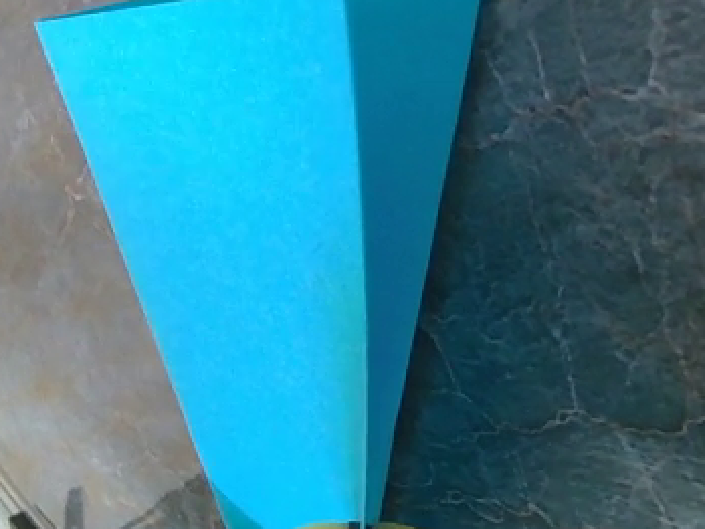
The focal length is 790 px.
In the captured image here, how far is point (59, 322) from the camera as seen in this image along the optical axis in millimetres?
299

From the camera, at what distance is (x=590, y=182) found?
0.092m

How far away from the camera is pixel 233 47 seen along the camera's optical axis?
0.335 ft

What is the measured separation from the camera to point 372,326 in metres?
0.111

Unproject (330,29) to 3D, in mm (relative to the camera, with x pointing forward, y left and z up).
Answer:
(91, 3, 27)

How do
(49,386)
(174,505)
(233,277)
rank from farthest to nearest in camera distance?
1. (49,386)
2. (174,505)
3. (233,277)

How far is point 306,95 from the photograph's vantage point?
0.098 m

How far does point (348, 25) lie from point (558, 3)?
2.4cm

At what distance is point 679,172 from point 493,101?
26 millimetres

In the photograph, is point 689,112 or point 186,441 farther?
point 186,441

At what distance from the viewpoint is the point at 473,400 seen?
0.122 metres

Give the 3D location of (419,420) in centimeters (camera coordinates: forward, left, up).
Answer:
(13.6, -1.1, -2.7)

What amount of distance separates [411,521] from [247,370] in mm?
43

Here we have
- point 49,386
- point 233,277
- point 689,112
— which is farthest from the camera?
point 49,386

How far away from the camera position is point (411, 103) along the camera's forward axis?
9.8cm

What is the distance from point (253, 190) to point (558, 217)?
0.141 feet

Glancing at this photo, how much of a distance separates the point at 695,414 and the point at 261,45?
6.9 cm

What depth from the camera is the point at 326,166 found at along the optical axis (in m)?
0.101

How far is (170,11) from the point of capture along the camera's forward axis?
107mm

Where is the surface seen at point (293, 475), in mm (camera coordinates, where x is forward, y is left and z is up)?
(148, 11, -39)

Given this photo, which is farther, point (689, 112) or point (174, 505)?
point (174, 505)
